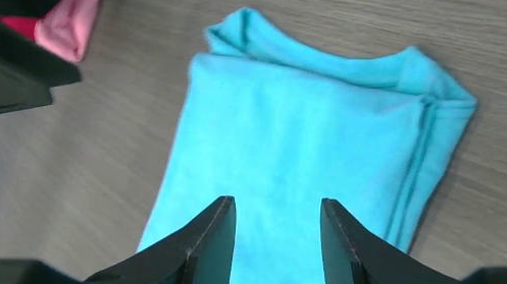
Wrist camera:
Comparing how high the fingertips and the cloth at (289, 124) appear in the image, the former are lower.
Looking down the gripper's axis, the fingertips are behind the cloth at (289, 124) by 13 cm.
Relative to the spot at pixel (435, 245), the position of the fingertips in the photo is higher.
